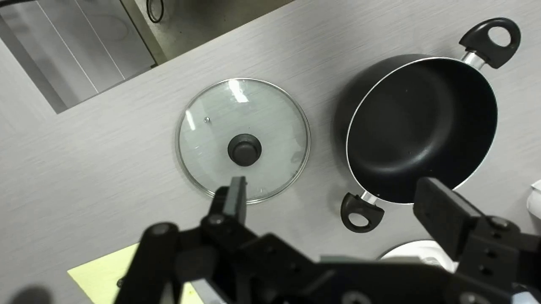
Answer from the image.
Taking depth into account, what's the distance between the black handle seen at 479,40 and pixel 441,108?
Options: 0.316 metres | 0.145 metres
0.145 metres
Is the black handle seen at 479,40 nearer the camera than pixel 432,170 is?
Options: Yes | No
Yes
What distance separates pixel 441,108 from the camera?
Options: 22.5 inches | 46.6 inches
22.5 inches
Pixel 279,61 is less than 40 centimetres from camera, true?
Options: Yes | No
No
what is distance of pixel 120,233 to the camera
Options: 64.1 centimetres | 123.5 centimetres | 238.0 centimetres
64.1 centimetres
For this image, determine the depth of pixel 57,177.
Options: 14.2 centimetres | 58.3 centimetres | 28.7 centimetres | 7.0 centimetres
58.3 centimetres
